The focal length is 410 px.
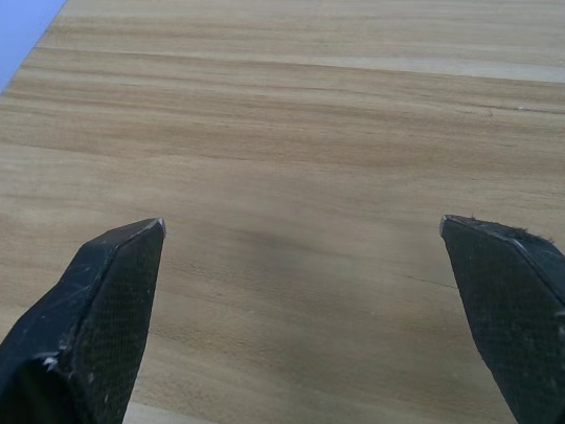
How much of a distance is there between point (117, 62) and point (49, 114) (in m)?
0.045

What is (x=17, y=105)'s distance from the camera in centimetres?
20.5

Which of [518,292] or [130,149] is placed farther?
[130,149]

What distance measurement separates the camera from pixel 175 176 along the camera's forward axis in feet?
0.555

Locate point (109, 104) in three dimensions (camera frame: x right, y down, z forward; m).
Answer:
(-0.084, -0.053, 0.196)

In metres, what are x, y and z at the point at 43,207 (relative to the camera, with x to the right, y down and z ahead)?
(-0.098, -0.002, 0.165)

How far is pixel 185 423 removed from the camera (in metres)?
0.123

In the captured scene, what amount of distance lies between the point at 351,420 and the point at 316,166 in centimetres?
8.9

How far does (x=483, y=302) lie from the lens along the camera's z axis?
0.085m

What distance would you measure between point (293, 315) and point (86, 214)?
0.303ft

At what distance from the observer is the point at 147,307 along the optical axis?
0.086 metres

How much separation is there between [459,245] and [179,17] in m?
0.202

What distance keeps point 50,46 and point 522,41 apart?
0.250 meters

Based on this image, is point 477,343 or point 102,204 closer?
point 477,343

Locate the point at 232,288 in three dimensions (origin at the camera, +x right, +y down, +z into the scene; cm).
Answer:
(-1.7, 2.6, 14.1)

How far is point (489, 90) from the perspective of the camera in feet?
0.568

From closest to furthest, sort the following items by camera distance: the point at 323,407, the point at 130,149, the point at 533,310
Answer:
the point at 533,310 < the point at 323,407 < the point at 130,149

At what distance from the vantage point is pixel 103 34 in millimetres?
229

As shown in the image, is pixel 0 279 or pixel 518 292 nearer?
pixel 518 292

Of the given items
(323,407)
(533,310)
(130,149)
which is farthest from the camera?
(130,149)

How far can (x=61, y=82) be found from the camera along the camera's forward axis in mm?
211

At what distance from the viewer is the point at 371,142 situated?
16.6 centimetres

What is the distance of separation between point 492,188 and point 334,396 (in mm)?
91
